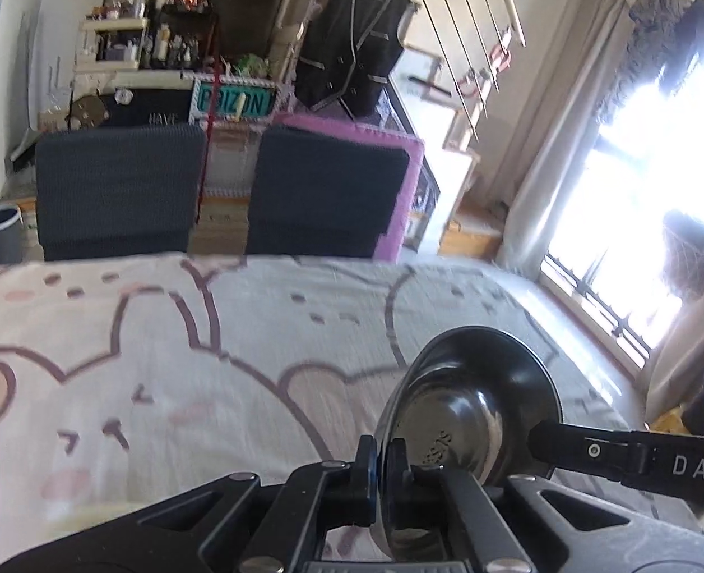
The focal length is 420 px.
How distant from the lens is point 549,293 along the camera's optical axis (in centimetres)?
276.1

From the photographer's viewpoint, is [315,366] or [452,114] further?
[452,114]

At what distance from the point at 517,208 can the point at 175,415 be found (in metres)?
2.838

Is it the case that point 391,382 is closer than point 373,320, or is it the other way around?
point 391,382

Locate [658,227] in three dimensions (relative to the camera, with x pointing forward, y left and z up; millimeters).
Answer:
(1467, -1325, 316)

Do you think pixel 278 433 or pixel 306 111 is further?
pixel 306 111

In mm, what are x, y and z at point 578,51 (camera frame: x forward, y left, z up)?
(2365, -1564, 1777)

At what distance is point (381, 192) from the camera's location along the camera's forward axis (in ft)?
3.638

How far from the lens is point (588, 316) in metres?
2.475

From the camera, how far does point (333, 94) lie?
1.852 meters

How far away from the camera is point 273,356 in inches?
18.23

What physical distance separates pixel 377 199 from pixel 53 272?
82.6 centimetres

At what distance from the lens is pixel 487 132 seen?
2.857 m

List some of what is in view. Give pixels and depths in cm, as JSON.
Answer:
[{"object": "tablecloth", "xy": [162, 366], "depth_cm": 40.5}]

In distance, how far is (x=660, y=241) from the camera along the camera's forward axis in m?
1.456

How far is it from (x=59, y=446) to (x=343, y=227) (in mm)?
938

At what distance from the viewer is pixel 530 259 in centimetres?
283.8

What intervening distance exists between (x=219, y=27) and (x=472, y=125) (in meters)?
1.543
